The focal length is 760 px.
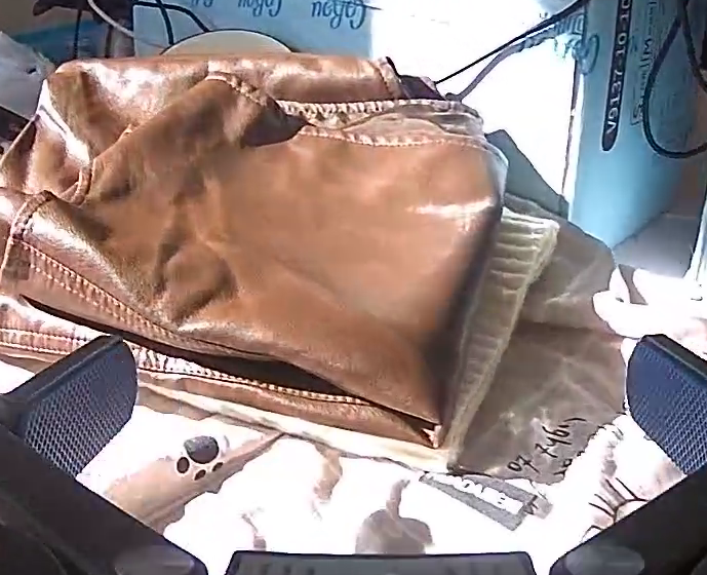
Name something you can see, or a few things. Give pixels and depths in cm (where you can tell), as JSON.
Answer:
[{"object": "brown leather garment", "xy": [239, 216]}, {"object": "pale printed cloth", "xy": [301, 493], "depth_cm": 26.5}]

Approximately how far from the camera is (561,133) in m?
0.385

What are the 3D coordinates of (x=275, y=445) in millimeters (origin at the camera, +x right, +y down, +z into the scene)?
(-29, 60, 284)

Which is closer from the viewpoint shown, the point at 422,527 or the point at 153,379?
the point at 422,527

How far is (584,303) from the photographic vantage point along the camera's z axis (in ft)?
1.177

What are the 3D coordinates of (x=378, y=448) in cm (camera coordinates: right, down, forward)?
(0.9, 6.0, 28.2)

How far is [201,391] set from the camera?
0.288 meters

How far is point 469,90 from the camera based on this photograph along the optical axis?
0.416m

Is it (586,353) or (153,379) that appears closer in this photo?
(153,379)

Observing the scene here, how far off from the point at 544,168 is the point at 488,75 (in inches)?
2.36

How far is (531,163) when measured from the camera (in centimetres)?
40.4

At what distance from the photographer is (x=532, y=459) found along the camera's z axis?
0.285 metres

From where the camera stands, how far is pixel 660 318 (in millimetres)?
350

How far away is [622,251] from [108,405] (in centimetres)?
37.9

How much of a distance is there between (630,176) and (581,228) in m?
0.048

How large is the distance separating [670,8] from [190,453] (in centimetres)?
32.4

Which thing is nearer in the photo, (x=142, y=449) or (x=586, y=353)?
(x=142, y=449)

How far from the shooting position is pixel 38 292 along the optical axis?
1.004 feet
